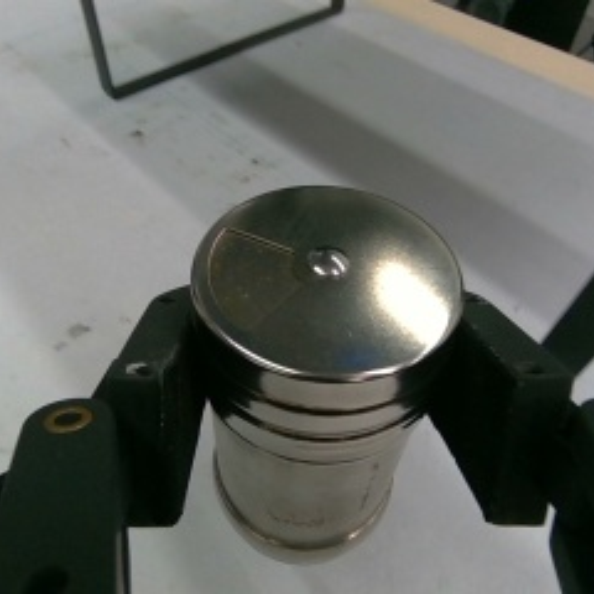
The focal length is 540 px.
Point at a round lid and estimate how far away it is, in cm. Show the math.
Location: (372, 318)
Edge pixels: (191, 284), (461, 284)
Apparent span = 461 − 191 = 270 px
True span ≈ 3.8 cm
Distance = focal length × true span / apparent span = 540 × 3.8 / 270 = 7.6 cm
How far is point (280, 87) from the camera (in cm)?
35.5
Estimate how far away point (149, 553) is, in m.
0.17
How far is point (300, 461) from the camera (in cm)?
7.5
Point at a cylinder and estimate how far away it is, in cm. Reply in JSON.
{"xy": [285, 370], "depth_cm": 6.4}
